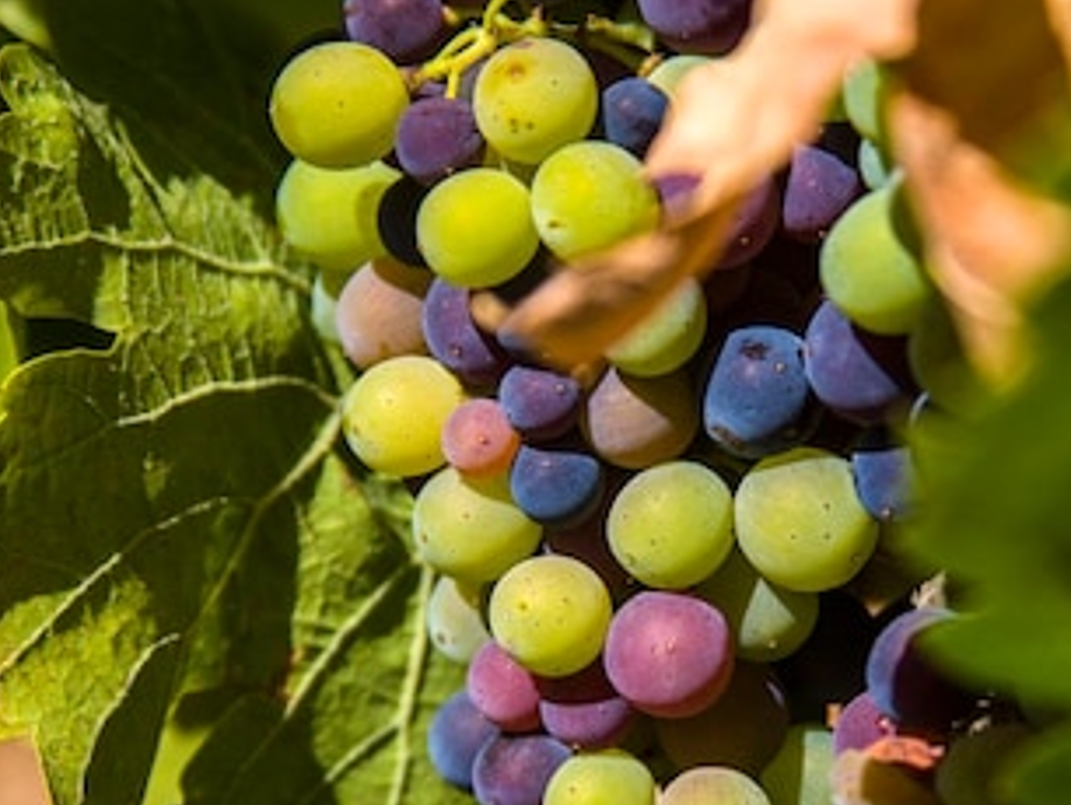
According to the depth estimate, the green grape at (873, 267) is 438 mm from the camera.
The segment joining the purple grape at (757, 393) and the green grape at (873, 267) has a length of 30 mm.
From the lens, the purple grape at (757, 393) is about 461 mm away.
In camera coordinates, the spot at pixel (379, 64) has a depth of 487 mm.
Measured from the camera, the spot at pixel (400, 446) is 497 mm away.
